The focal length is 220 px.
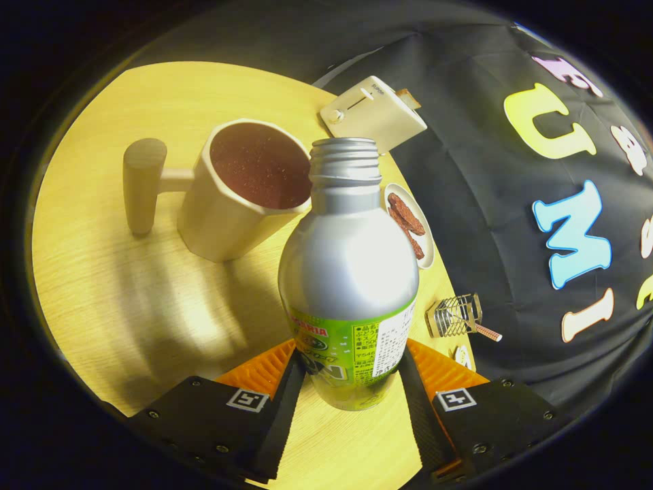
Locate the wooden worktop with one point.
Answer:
(115,286)

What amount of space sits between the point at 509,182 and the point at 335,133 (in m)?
0.52

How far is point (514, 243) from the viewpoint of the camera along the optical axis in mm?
490

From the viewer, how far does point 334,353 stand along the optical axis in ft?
0.29

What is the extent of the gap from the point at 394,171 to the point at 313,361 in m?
0.62

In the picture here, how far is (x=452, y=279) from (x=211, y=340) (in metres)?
0.70

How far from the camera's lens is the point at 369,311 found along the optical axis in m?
0.08

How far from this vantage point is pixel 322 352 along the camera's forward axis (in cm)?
9.1

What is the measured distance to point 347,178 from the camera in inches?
2.99

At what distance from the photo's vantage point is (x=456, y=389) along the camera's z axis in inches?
2.44

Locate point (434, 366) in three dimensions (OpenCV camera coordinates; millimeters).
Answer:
(56, 75, 92)

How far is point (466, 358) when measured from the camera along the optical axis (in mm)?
419

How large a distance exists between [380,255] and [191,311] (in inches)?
7.12

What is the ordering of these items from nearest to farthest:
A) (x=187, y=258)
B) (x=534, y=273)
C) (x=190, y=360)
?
(x=190, y=360), (x=187, y=258), (x=534, y=273)

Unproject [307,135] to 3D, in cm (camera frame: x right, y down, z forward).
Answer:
(-4.5, -25.1, 39.3)

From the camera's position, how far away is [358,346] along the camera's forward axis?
8.4cm

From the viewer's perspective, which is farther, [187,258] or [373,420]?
[373,420]

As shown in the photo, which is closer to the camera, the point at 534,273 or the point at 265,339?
the point at 265,339
